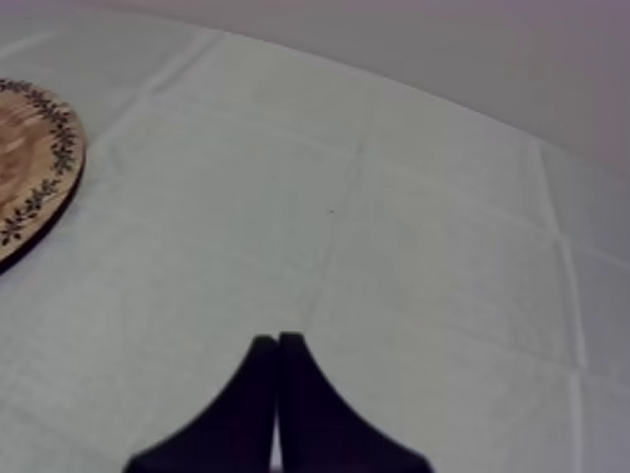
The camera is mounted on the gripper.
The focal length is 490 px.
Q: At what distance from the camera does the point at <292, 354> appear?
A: 98 millimetres
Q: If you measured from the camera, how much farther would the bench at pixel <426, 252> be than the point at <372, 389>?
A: 101 millimetres
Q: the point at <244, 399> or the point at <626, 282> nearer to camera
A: The point at <244, 399>
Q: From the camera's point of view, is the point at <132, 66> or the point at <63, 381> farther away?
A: The point at <132, 66>
